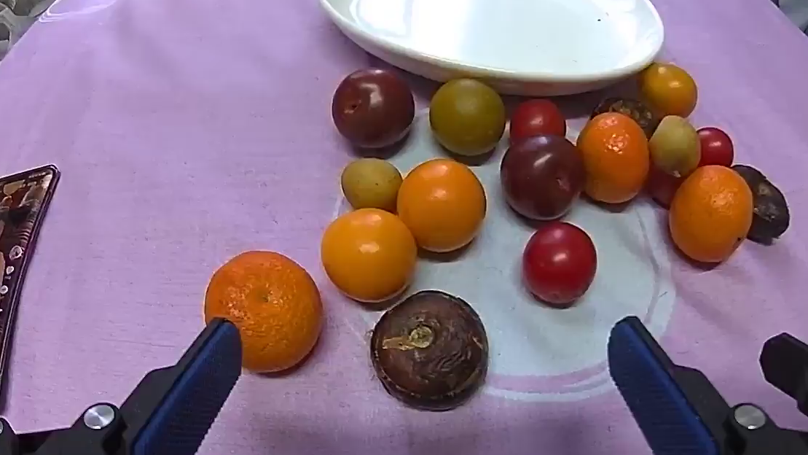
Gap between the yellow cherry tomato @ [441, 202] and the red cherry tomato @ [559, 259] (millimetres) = 20
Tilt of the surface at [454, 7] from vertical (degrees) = 88
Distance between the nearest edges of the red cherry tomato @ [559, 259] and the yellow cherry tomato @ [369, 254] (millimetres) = 43
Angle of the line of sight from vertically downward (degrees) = 34
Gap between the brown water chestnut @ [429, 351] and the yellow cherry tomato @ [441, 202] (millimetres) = 20
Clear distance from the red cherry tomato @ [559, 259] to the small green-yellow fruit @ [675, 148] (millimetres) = 54
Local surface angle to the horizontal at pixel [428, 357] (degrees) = 12
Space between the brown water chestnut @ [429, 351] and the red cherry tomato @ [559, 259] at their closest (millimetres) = 29
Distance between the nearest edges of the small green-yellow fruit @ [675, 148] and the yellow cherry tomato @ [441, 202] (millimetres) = 84
